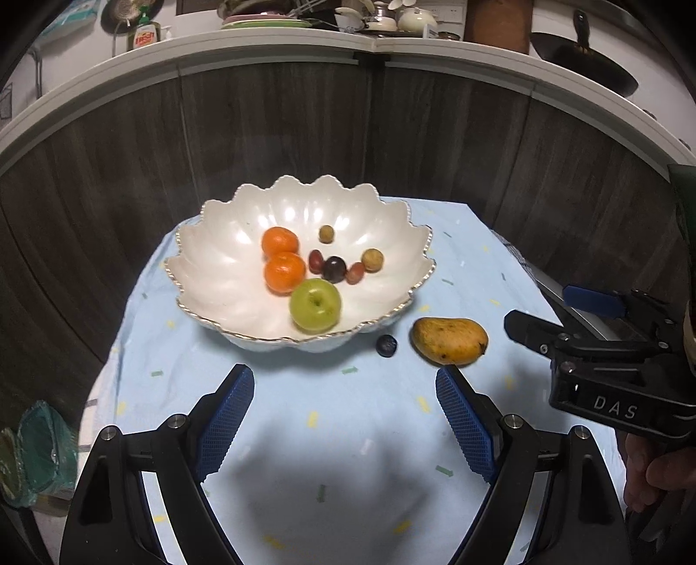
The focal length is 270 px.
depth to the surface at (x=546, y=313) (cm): 28
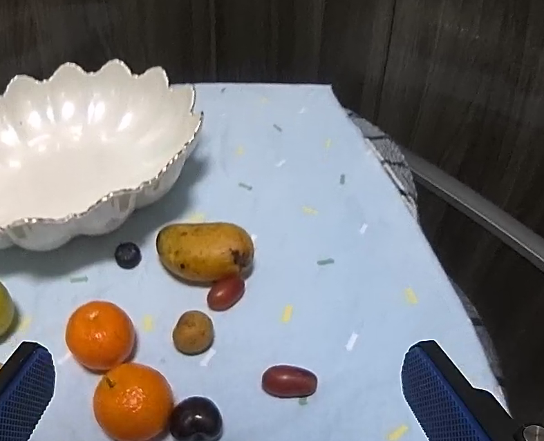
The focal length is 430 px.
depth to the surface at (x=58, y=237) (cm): 28
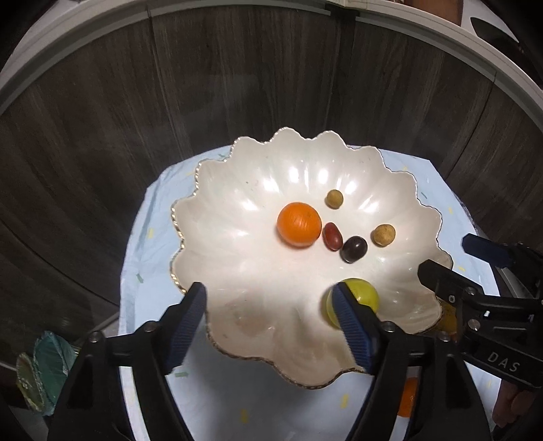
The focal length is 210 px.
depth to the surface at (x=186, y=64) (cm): 24
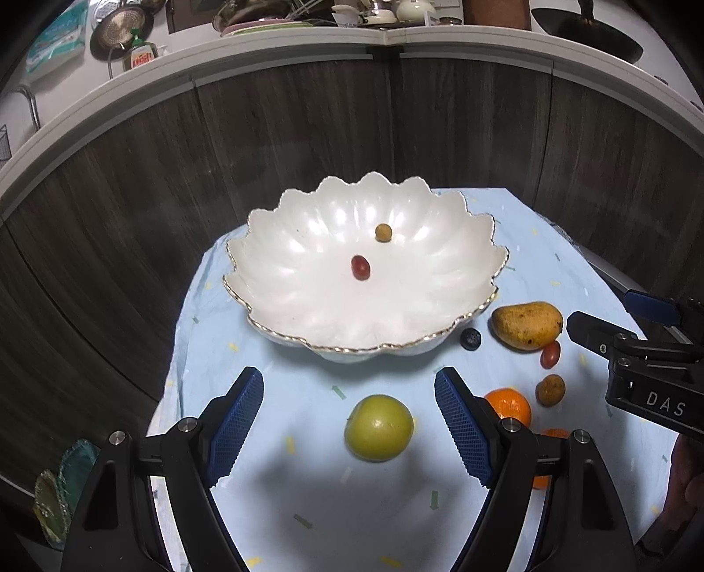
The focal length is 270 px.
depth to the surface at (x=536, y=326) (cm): 20
